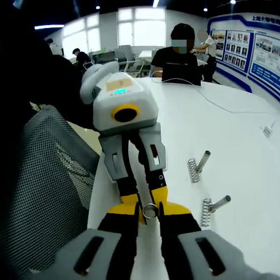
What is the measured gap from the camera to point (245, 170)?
0.694 ft

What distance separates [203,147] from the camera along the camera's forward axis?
0.908 feet

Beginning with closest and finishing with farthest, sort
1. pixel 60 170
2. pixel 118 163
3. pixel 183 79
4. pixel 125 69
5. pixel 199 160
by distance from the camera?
pixel 118 163
pixel 60 170
pixel 199 160
pixel 183 79
pixel 125 69

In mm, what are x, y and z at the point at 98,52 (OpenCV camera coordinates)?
(-1526, -3055, 3340)

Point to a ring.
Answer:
(148, 210)

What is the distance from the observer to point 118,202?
0.198 meters

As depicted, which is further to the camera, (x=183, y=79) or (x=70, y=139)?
(x=183, y=79)

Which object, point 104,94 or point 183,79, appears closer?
point 104,94

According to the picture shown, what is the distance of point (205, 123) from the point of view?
34.6 centimetres

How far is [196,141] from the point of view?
0.956ft

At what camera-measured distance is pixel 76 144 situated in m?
0.231

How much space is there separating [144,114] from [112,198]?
163 mm

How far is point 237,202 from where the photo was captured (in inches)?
6.46

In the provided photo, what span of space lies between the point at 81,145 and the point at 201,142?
0.285 metres

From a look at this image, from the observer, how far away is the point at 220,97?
49.5 cm

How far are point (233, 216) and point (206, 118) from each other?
1.019ft

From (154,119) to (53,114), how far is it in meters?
0.183

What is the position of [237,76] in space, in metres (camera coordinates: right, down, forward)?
(2.328, -1.608, 1.975)
